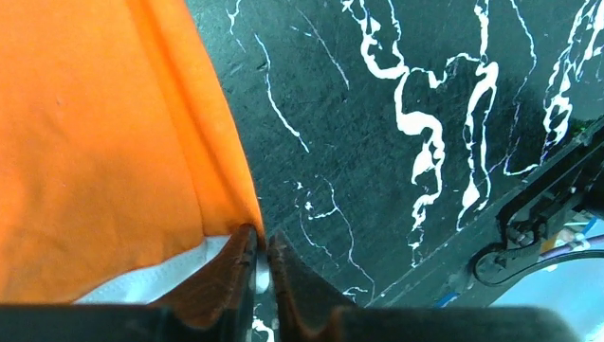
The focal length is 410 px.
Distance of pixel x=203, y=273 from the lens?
3.8 inches

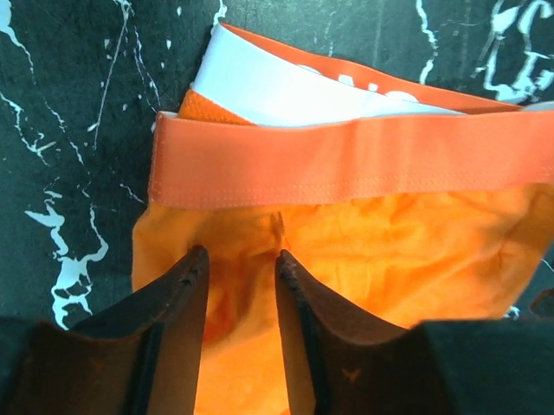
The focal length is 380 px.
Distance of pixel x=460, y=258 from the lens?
6.8 inches

